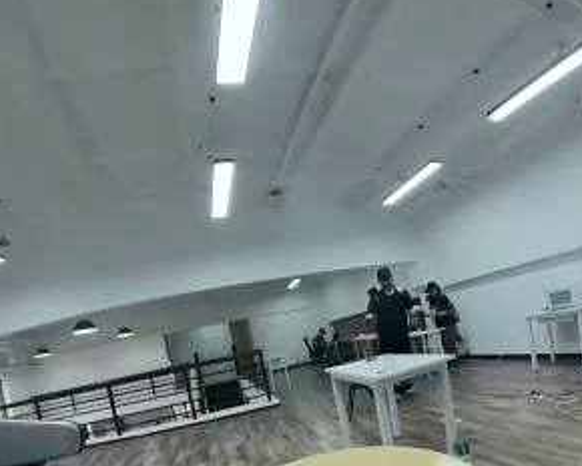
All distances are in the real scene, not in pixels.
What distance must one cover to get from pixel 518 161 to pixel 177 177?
487.9 cm

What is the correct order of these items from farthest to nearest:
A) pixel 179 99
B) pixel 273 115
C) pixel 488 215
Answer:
pixel 488 215 > pixel 273 115 > pixel 179 99

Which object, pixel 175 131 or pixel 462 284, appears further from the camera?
pixel 462 284

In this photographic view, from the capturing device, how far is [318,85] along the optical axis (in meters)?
3.185

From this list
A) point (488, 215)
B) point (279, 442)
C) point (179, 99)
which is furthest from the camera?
point (488, 215)

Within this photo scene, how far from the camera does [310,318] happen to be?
20.980ft

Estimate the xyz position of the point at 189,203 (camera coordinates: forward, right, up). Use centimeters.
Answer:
(515.7, -167.6, 53.6)

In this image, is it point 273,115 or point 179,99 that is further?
point 273,115

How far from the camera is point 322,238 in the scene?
5.700 meters

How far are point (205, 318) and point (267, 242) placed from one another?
6.936 feet

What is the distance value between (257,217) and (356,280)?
111.05 inches

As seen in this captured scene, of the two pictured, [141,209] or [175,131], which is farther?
[141,209]

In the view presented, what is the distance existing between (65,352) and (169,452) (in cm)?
405.6

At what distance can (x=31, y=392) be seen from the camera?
15.419 feet

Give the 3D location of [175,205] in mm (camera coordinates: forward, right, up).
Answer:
(5106, -1905, 515)

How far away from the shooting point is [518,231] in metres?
4.088

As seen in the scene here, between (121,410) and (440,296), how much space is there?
593.0 cm

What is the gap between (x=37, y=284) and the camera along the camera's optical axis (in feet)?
13.653

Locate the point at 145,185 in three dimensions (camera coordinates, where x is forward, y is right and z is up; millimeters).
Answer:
(4383, -2081, 771)

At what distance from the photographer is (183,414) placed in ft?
14.126

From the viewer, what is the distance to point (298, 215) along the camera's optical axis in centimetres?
572.1

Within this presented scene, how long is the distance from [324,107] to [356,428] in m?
3.558

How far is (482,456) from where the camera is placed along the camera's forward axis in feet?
4.777
